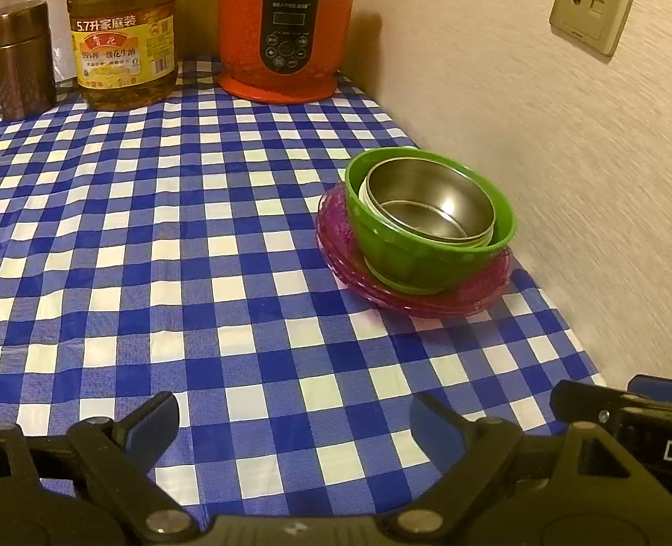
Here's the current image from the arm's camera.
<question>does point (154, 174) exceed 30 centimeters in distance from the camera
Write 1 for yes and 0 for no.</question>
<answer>1</answer>
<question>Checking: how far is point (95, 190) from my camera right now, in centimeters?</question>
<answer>43.0</answer>
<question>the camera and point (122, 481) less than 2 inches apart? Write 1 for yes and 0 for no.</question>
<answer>0</answer>
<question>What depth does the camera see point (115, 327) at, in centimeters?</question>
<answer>31.0</answer>
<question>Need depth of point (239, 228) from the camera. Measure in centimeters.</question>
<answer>41.8</answer>
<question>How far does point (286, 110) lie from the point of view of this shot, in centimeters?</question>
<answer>62.9</answer>
